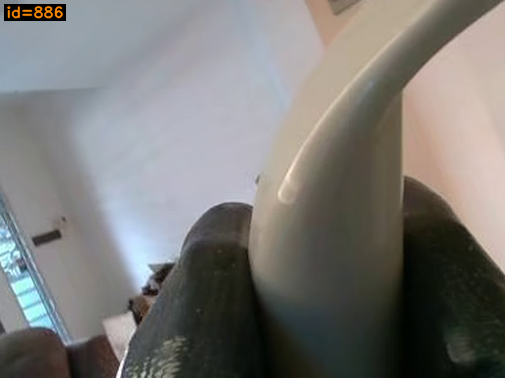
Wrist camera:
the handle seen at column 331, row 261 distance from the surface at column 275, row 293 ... 9 mm
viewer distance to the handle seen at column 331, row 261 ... 63 mm
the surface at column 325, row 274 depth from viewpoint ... 64 mm
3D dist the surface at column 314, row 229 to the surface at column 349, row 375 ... 21 mm
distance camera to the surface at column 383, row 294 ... 64 mm
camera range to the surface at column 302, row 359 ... 67 mm
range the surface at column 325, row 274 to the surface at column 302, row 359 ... 13 mm
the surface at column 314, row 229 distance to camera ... 63 mm
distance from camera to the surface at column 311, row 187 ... 63 mm
